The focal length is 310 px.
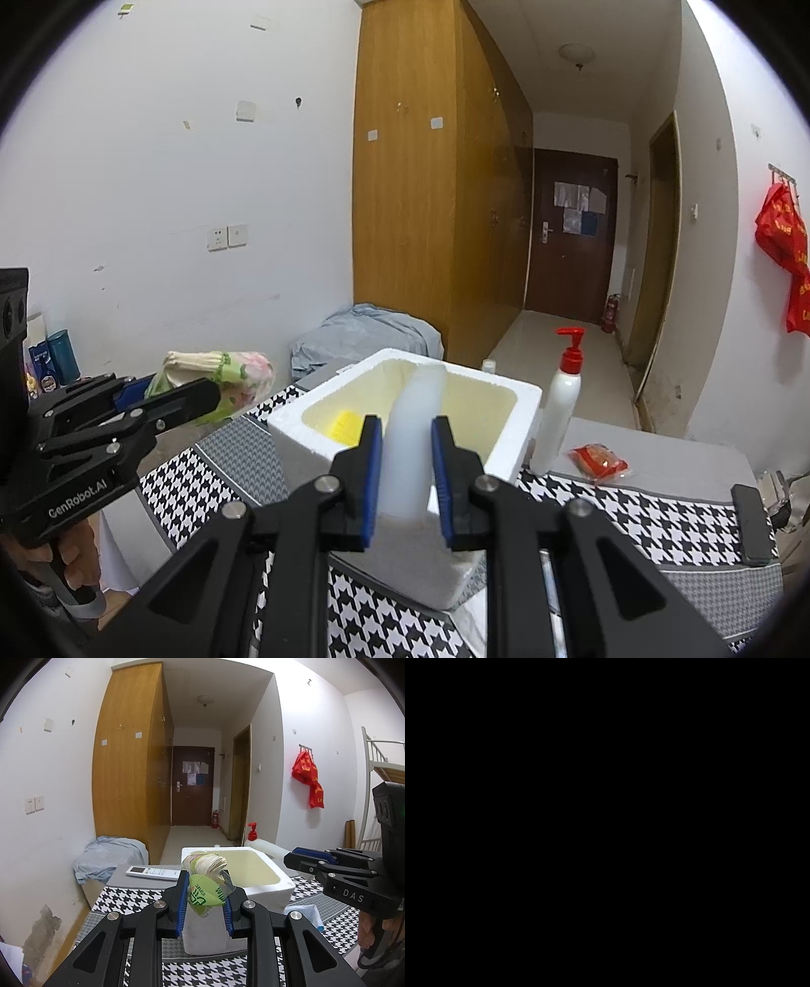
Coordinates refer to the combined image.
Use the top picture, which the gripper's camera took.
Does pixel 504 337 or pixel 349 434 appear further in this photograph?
pixel 504 337

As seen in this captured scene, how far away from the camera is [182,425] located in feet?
0.39

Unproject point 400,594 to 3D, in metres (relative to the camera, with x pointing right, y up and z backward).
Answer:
(-0.006, -0.237, -0.224)

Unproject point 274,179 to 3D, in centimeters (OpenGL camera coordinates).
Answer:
(-55.7, 69.8, -109.0)

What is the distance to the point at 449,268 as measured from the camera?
141.9 centimetres

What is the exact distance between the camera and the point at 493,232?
192.3cm

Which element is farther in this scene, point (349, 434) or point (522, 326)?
point (522, 326)

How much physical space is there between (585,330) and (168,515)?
3.72 meters

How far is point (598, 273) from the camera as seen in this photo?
310.2cm

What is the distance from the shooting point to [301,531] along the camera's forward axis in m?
0.06

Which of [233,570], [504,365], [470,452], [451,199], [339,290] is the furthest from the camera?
[504,365]

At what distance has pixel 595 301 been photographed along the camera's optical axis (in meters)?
3.23

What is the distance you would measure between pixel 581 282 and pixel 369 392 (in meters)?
3.73

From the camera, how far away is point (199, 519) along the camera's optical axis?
0.891 feet

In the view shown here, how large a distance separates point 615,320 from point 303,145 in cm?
348.1

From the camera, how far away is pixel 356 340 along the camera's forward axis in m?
1.41

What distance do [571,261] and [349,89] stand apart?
305.7 centimetres
